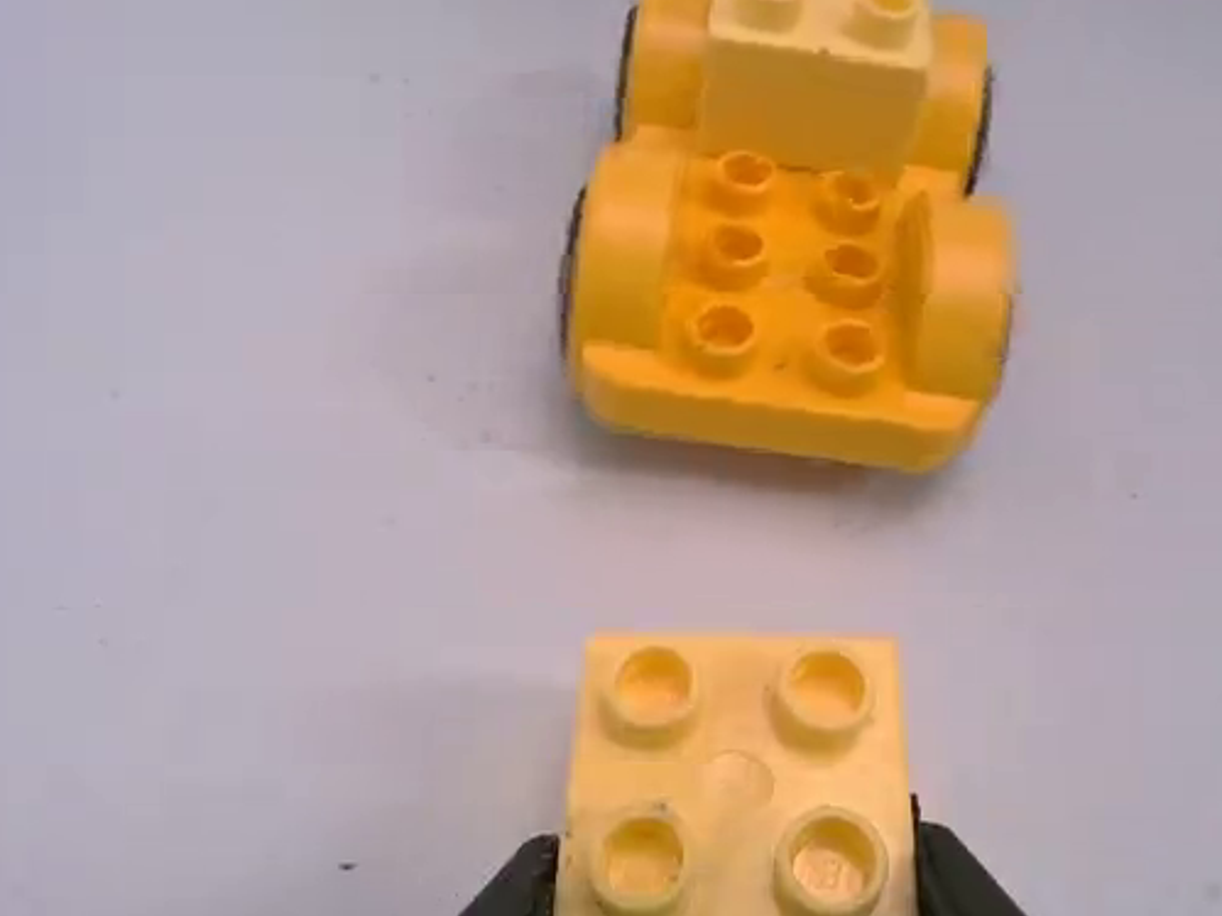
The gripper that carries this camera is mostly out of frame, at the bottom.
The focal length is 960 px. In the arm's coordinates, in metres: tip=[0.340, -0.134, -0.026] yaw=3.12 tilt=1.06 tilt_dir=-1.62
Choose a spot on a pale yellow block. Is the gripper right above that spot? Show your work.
Pale yellow block: at (740, 789)
Where the gripper would land: (738, 885)
Error right in the picture ≈ 0.000 m
Error up in the picture ≈ 0.006 m
Picture right, in the arm's axes = (cos(yaw), sin(yaw)) = (cos(3.12), sin(3.12)) = (-1.000, 0.022)
Picture up, in the arm's axes = (-sin(yaw), cos(yaw)) = (-0.022, -1.000)
Move = error right × picture right + error up × picture up = 0.000 × (-1.000, 0.022) + 0.006 × (-0.022, -1.000) = (0.000, -0.006) m
Goal = tip + move = (0.340, -0.134) + (0.000, -0.006) = (0.340, -0.140) m
Length of the move = √(0.000² + (-0.006)²) = 0.006 m
Lined up (within 0.02 m)? 0.006 < 0.02, so yes
